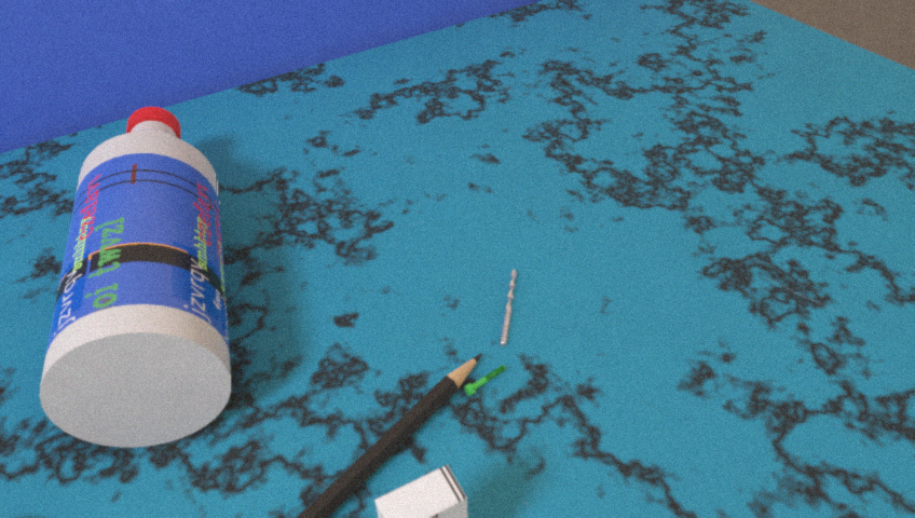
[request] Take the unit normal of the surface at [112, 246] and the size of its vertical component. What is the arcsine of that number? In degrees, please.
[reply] 85°
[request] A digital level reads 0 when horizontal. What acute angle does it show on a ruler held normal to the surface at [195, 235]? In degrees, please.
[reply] 36°
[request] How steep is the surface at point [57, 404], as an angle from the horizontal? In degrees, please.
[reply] 90°
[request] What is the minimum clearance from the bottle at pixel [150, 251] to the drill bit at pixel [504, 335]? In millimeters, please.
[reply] 123 millimeters
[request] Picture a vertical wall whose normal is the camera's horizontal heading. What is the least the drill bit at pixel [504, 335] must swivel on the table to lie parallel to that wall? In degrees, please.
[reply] 80°
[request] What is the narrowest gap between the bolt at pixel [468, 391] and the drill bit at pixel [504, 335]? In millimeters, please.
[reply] 13 millimeters
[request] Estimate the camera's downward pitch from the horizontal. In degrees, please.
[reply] 42°
